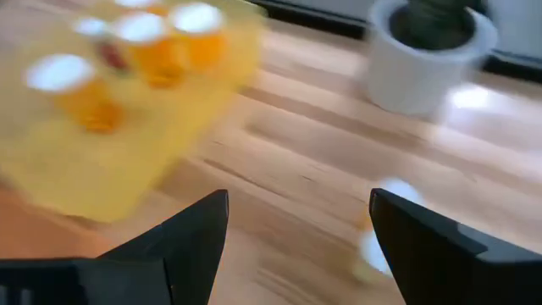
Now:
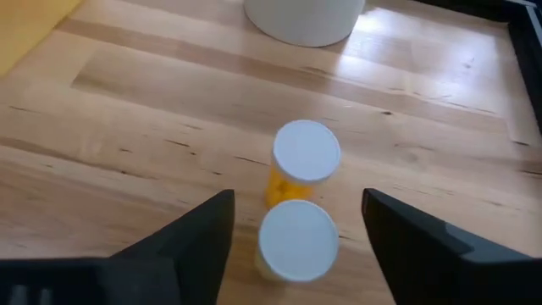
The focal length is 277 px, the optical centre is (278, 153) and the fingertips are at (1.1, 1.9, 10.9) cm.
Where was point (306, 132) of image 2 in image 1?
[395, 182]
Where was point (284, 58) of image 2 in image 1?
[386, 123]
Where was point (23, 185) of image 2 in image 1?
[218, 189]
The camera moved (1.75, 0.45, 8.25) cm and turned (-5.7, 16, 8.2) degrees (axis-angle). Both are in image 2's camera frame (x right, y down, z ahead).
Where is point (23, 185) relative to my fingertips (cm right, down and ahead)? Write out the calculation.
Match in image 1: (218, 189)
Lens distortion: small
Corrected for the turn = (218, 189) rotated by (5.7, -16, -8.2) degrees = (135, 178)
Shift in x = 135 - 23 = 112 px
Pixels from centre = 135 - 278 = -143 px
Depth = (focal length × move right - pixels from centre × move ahead) / shift = (277 × 1.75 - (-143) × 8.25) / 112 = (484.75 - (-1179.75)) / 112 = 1664.5 / 112 = 14.9 cm
Right of the camera ≈ -14.0 cm
Down from the camera ≈ 1.7 cm
From the fingertips = (right, down, depth) - fingertips = (-14.0, 1.7, 14.9) - (1.1, 1.9, 10.9) = (-15.1, -0.2, 4.0) cm
Is that point where the fingertips would close? no
